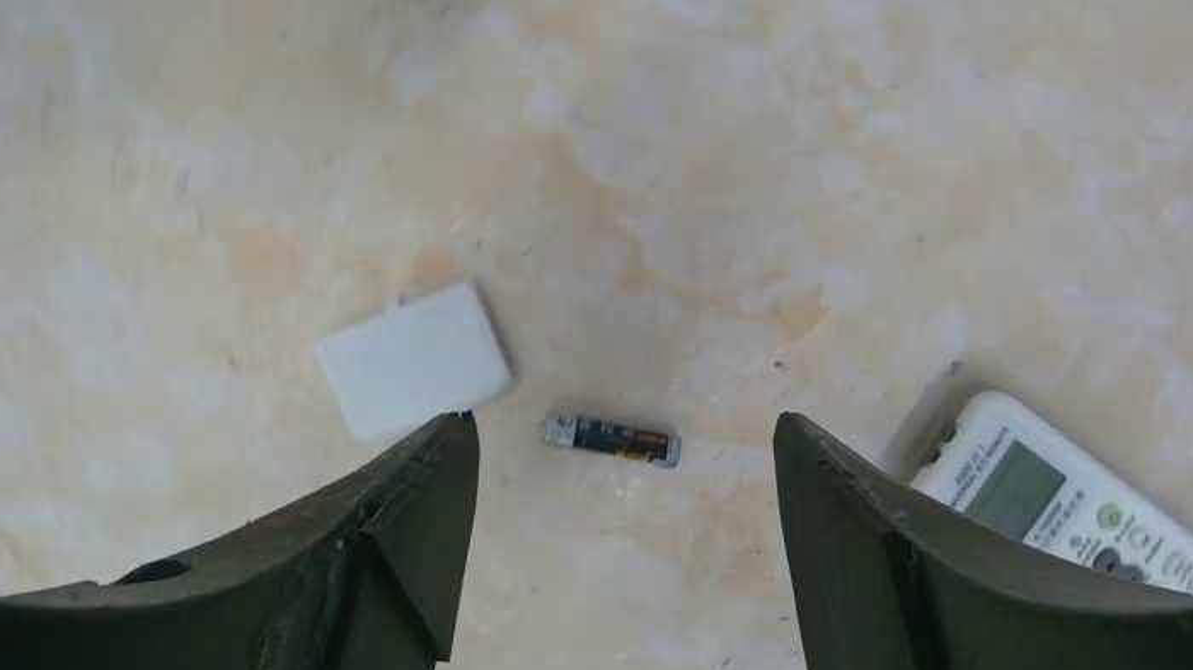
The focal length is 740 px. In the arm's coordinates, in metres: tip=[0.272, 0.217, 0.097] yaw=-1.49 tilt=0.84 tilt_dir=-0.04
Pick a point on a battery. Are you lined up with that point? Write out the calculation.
Battery: at (609, 438)
Where the gripper would land if lowered straight down: (593, 385)
Gap right in the image ≈ 0.005 m
Gap up in the image ≈ -0.015 m
Image right, in the arm's axes = (cos(yaw), sin(yaw)) = (cos(-1.49), sin(-1.49)) = (0.081, -0.997)
Image up, in the arm's axes = (-sin(yaw), cos(yaw)) = (0.997, 0.081)
Move = gap right × image right + gap up × image up = 0.005 × (0.081, -0.997) + (-0.015) × (0.997, 0.081) = (-0.015, -0.006) m
Target = tip + move = (0.272, 0.217) + (-0.015, -0.006) = (0.257, 0.211) m
Distance to move = √((-0.015)² + (-0.006)²) = 0.016 m
Lined up (within 0.02 m)? 0.016 < 0.02, so yes
